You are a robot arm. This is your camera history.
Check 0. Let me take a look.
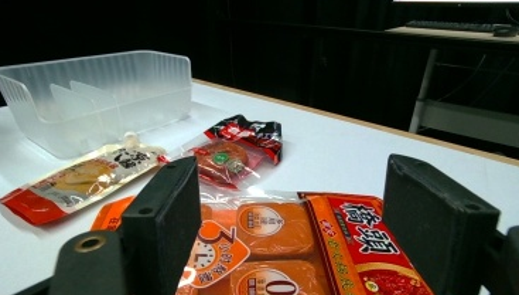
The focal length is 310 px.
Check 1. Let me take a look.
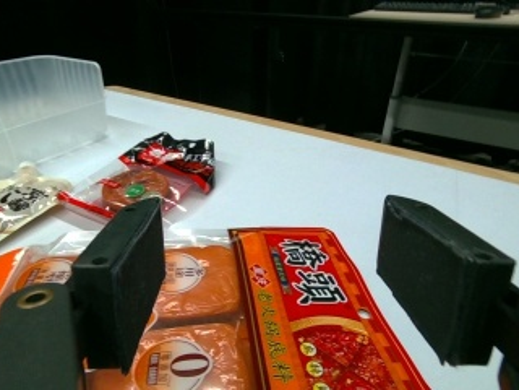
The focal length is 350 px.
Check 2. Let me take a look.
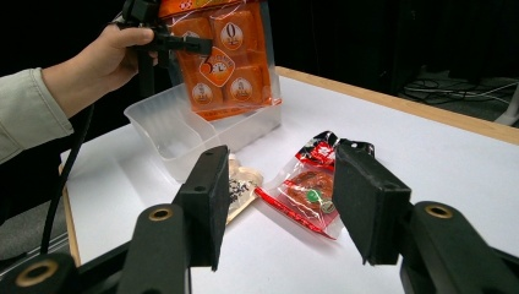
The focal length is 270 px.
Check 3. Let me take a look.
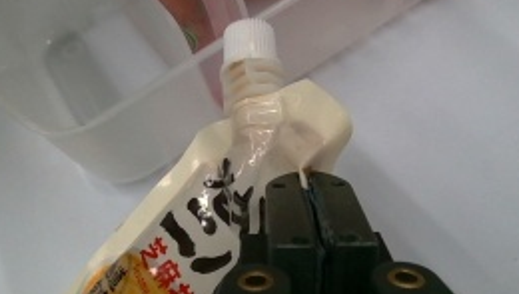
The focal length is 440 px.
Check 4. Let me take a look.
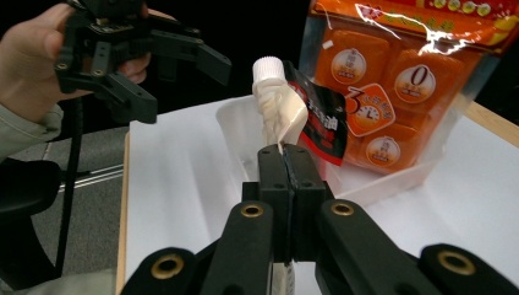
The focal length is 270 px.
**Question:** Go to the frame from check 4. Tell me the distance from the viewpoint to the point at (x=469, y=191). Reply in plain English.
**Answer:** The image puts the point at (x=469, y=191) at a depth of 31.0 centimetres.

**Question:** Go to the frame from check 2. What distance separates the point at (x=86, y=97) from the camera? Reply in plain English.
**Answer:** The z-distance from the camera to the point at (x=86, y=97) is 40.1 centimetres.

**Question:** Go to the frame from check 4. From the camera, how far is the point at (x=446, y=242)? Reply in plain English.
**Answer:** The camera is separated from the point at (x=446, y=242) by 27.4 centimetres.

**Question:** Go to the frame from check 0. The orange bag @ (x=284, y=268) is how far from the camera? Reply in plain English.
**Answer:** The orange bag @ (x=284, y=268) lies at roughly 20.1 centimetres from the camera.

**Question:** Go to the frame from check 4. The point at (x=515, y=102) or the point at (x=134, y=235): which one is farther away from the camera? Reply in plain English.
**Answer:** Given the point at (x=515, y=102) and the point at (x=134, y=235), the farther one from the lens is the point at (x=515, y=102).

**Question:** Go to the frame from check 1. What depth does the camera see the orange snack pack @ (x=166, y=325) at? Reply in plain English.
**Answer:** The image puts the orange snack pack @ (x=166, y=325) at a depth of 19.0 centimetres.

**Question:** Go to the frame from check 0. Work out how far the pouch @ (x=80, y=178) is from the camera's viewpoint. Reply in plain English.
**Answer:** The estimated depth of the pouch @ (x=80, y=178) from the camera is 31.4 centimetres.

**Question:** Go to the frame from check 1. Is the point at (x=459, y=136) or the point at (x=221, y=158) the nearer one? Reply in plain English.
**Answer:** Between the point at (x=221, y=158) and the point at (x=459, y=136), the nearer to the camera turns out to be the point at (x=221, y=158).

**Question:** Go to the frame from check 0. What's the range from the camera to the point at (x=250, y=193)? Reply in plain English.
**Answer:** Measured from the camera, the point at (x=250, y=193) is 31.3 centimetres away.

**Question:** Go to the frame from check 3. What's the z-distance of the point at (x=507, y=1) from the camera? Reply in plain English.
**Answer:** The camera sees the point at (x=507, y=1) at a depth of 21.6 centimetres.

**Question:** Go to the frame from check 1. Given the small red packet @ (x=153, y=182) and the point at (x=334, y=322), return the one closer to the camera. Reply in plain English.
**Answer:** Of the small red packet @ (x=153, y=182) and the point at (x=334, y=322), the lower depth value goes to the point at (x=334, y=322).

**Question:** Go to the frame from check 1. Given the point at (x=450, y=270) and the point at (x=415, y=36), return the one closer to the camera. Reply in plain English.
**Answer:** Of the point at (x=450, y=270) and the point at (x=415, y=36), nearest the camera position is the point at (x=450, y=270).

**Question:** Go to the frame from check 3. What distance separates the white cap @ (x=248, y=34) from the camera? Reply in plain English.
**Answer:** The distance between the lens and the white cap @ (x=248, y=34) is 11.9 centimetres.

